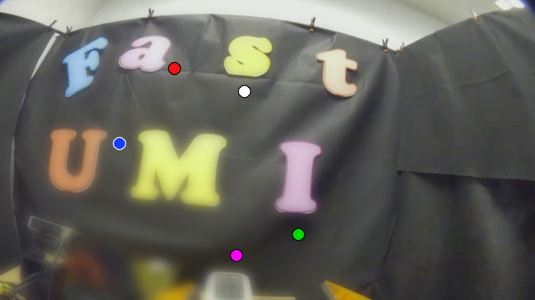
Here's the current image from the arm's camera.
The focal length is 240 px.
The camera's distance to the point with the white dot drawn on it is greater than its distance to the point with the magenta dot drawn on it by 12.7 cm.
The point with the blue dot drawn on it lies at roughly 80.2 cm from the camera.
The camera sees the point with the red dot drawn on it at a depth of 88.6 cm.
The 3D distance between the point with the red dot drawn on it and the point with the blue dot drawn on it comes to 41.0 cm.
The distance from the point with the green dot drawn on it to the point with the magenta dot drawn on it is 25.0 cm.
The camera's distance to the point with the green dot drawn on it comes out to 82.7 cm.
